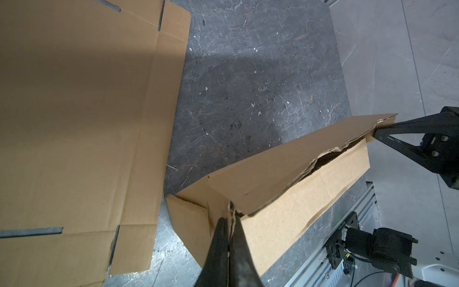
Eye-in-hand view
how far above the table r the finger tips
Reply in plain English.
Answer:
I'd estimate 6.9 in.
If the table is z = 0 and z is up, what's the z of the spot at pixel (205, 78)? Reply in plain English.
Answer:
It's 0.0 in up.
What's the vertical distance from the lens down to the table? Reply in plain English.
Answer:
The camera is at 10.2 in.
